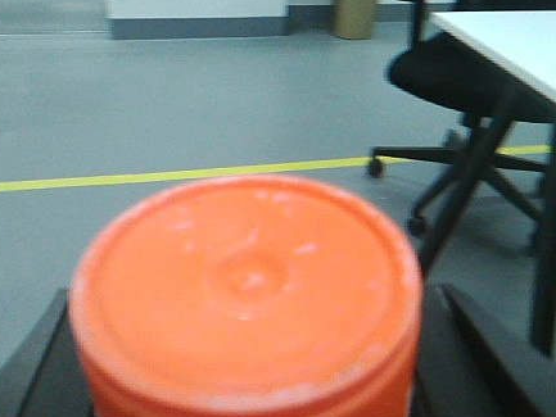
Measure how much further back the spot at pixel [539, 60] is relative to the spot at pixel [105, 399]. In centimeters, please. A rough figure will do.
109 centimetres.
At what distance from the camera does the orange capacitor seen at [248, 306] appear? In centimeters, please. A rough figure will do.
8 centimetres.
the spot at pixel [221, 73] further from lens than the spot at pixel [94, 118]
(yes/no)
Yes.
